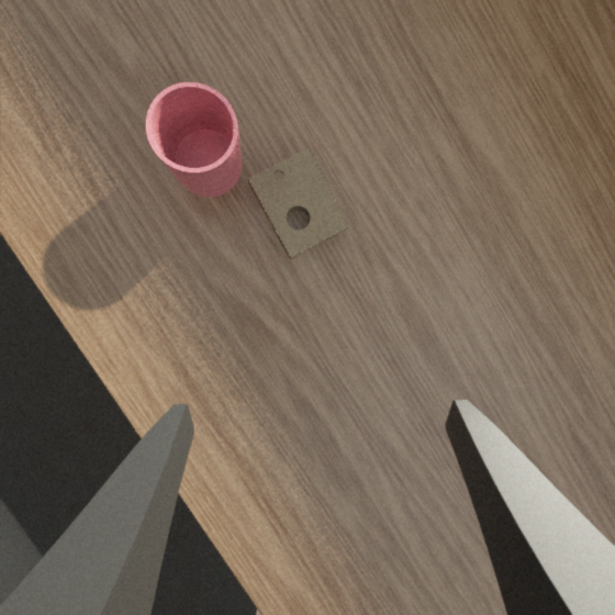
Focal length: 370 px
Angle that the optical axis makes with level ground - 84 degrees
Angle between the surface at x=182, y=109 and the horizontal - 89 degrees
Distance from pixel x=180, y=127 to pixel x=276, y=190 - 11 cm
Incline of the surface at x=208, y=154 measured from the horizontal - 0 degrees
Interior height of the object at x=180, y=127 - 7 cm
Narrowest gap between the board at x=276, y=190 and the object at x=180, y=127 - 1 cm
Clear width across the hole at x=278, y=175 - 1 cm
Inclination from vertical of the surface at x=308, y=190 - 90 degrees
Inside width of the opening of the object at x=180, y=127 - 7 cm
